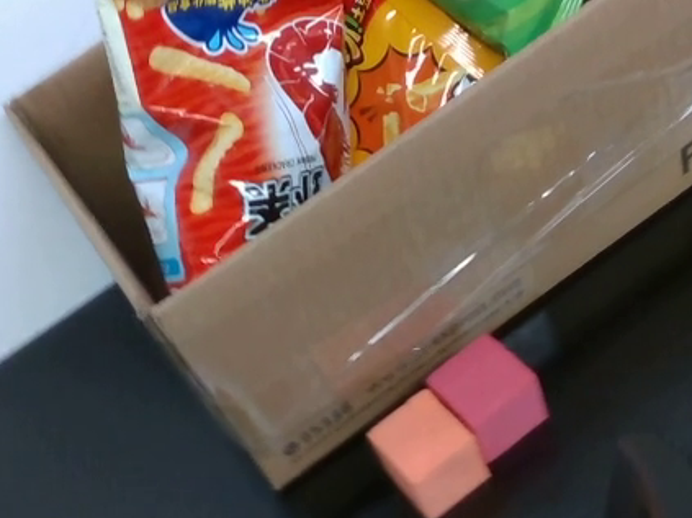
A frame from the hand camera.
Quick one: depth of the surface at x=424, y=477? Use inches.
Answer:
17.4in
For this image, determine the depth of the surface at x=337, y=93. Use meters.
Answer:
0.463m
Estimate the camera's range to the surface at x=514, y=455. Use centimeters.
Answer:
47.0cm
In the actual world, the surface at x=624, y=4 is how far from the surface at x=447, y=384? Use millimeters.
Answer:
187mm
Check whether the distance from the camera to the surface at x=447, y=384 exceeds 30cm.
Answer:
yes
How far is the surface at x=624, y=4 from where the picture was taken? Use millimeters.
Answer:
434mm
